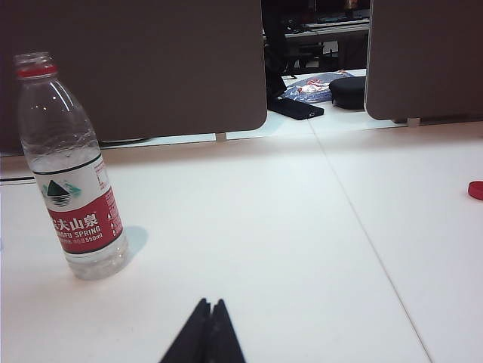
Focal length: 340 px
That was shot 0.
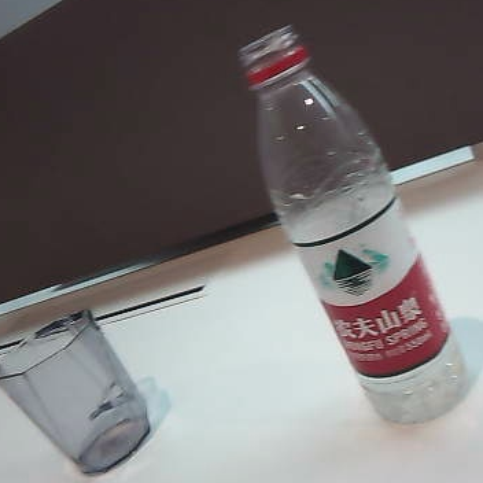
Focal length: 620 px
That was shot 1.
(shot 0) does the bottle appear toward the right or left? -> left
